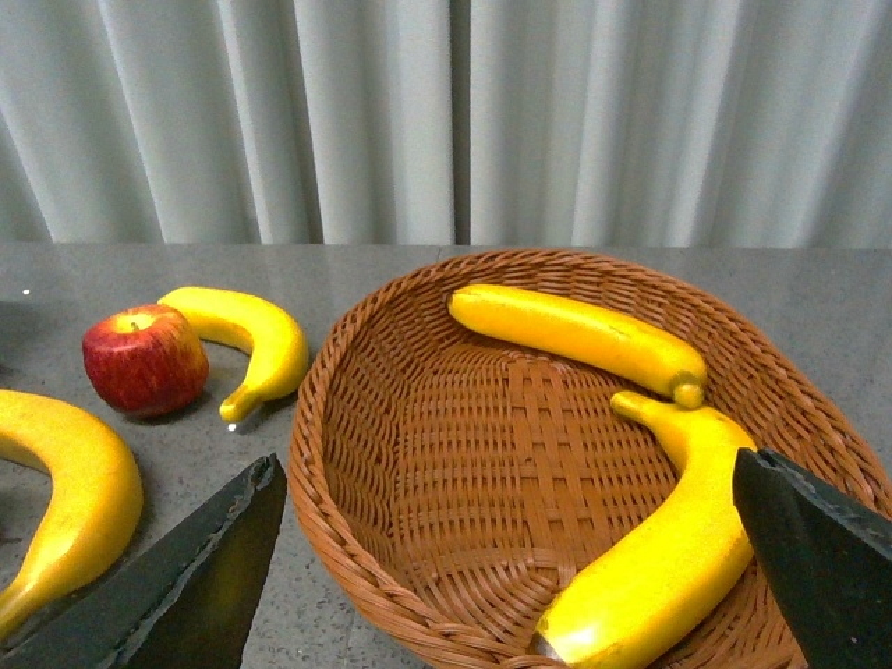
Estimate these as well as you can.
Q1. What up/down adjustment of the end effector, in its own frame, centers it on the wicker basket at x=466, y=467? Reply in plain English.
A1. Target offset 0.149 m down.

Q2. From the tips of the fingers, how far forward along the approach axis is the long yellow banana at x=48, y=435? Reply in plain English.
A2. Roughly 0.161 m.

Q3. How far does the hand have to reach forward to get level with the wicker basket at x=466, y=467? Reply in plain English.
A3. 0.160 m ahead.

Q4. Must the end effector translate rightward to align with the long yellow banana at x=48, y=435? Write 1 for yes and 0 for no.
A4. 0

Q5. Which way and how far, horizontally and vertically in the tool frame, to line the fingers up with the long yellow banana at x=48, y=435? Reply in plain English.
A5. Go 0.230 m left and 0.128 m down.

